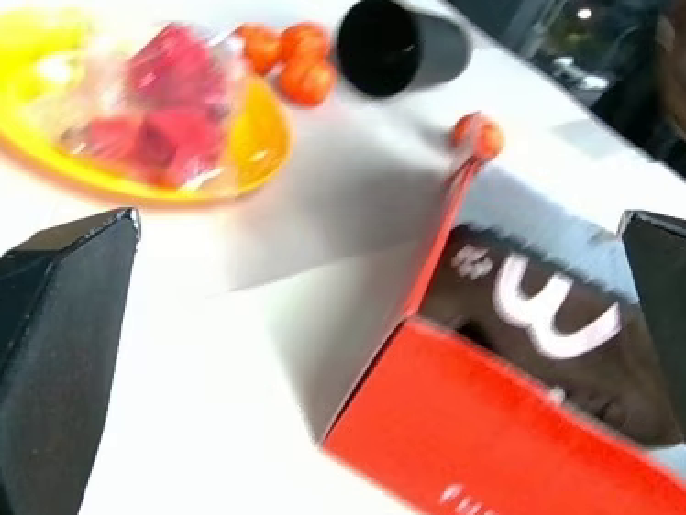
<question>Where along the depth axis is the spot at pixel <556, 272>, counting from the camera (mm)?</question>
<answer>Close to 333 millimeters.</answer>
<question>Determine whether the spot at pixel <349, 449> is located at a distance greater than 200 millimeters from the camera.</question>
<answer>Yes.</answer>
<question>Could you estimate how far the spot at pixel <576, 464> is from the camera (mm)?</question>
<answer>Its depth is about 253 millimeters.</answer>
